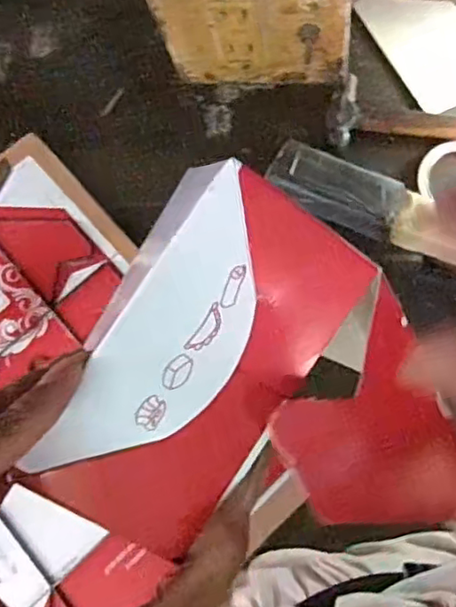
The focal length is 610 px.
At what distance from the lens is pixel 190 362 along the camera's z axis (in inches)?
8.00

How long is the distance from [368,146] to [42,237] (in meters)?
0.33

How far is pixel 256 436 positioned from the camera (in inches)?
8.28

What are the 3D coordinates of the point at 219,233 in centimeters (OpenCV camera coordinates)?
(-0.2, -2.3, 19.7)

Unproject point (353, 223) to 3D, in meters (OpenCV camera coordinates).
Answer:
(0.117, -0.075, 0.543)

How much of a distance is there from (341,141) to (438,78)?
0.15 metres

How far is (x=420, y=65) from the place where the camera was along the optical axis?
2.033 feet

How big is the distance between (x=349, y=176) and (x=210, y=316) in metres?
0.39

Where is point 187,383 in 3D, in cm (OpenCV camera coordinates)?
(-1.2, 2.5, 20.4)

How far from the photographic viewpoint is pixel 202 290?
20.0cm

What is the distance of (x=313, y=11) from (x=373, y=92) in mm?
284

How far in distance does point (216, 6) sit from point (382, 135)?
11.48 inches

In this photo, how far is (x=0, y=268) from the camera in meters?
0.61

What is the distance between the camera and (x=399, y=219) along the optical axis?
54.2 cm

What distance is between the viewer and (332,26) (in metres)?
0.36

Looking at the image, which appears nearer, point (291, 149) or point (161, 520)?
point (161, 520)

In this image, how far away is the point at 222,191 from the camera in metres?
0.19

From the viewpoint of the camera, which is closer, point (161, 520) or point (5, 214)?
point (161, 520)

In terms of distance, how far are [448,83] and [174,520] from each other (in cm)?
57.5

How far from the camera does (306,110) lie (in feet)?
1.95
